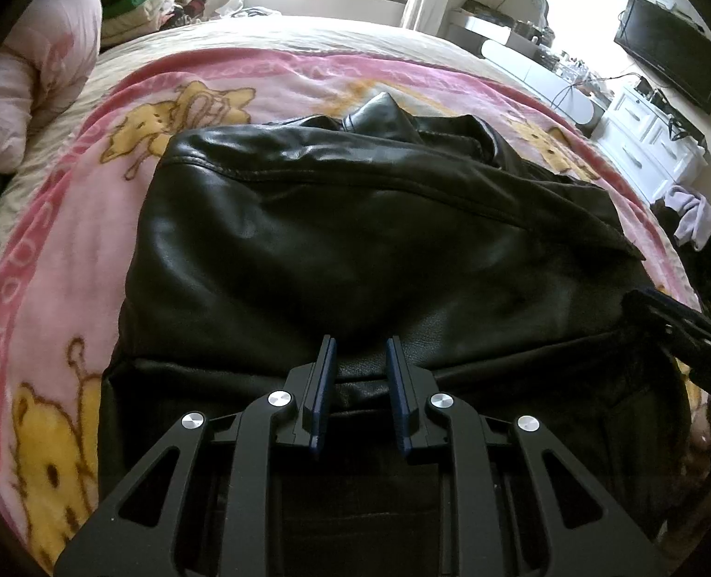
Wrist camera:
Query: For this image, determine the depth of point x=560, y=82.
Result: 997 mm
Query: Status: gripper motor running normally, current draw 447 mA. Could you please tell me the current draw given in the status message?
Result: 447 mA
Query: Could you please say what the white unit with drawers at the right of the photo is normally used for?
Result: It is normally used for storing belongings in its drawers.
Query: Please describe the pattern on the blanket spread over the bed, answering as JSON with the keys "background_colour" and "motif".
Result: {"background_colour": "pink", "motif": "yellow cartoon animals"}
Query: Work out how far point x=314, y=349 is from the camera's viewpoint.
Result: 120 mm
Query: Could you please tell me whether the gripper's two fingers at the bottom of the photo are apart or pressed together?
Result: The gripper's two fingers are apart, with a gap between them.
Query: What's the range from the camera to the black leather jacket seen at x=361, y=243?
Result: 138 mm
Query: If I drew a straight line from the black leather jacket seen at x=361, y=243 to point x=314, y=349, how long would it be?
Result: 55 mm
